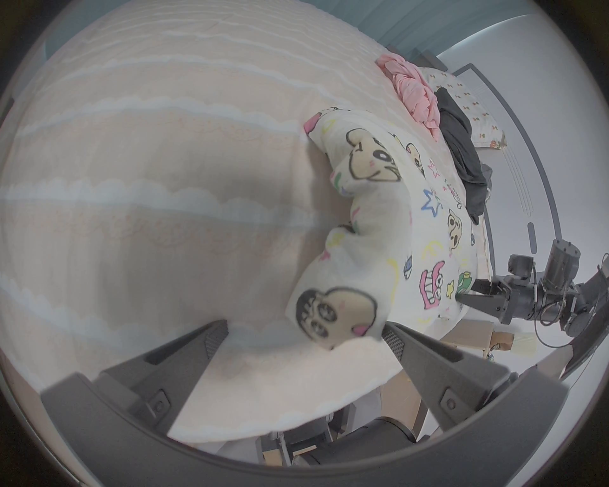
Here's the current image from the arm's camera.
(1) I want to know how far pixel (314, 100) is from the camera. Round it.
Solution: 0.14m
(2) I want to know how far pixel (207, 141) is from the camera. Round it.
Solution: 0.09m
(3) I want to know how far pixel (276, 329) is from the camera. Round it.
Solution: 0.09m
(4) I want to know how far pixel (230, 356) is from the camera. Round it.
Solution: 0.08m
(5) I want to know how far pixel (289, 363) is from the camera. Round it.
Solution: 0.09m
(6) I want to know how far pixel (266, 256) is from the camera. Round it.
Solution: 0.10m
